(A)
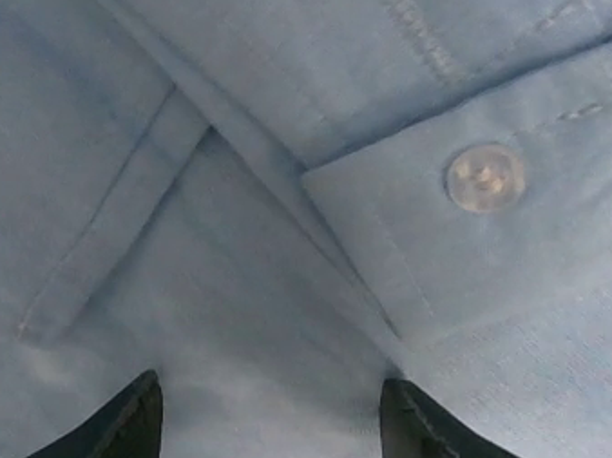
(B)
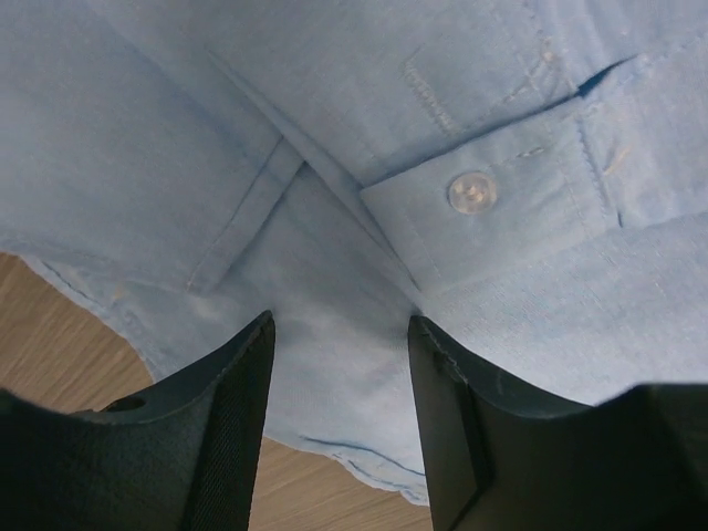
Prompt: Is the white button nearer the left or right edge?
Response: Right.

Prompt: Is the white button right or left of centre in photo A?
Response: Right.

